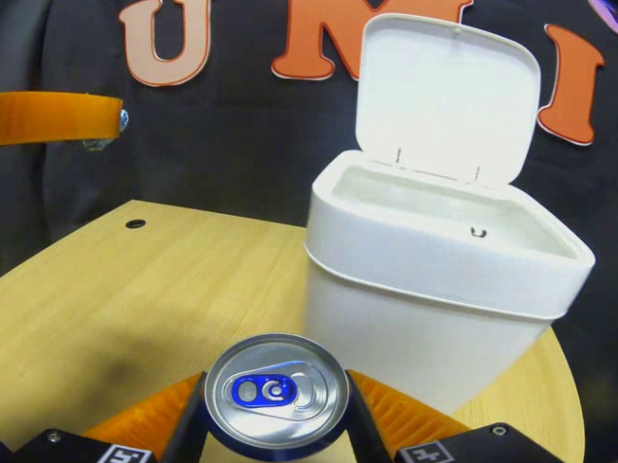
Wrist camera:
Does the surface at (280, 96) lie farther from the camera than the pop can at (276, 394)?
Yes
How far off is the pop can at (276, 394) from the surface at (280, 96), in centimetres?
54.5 centimeters
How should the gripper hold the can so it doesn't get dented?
Firmly but gently, around its sides.
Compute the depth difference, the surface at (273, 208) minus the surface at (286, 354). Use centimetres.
54.2 centimeters
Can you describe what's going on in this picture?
A gripper with orange fingers is holding a drink can with a blue tab in front of a white bin whose lid is open. The bin stands on a light wooden table. Behind it is a dark backdrop decorated with large orange and peach letters.
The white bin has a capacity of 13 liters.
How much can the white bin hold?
The white bin can hold 13 liters.
